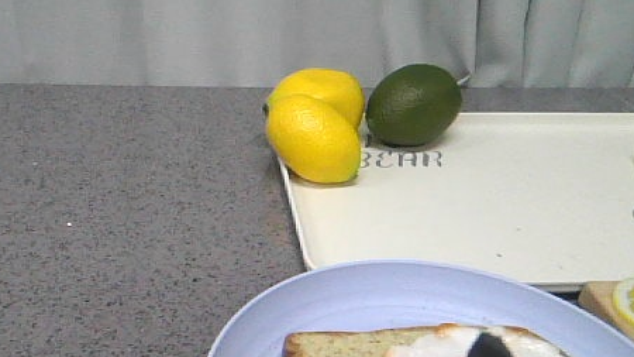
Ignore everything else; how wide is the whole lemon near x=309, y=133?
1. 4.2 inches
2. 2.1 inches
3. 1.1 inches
2
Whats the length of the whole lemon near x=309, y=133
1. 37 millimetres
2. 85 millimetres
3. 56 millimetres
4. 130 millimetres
2
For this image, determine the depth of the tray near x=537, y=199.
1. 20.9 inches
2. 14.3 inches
1
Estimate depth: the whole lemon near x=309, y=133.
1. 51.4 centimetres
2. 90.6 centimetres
1
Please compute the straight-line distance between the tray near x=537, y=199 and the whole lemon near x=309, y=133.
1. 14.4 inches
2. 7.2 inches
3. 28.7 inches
2
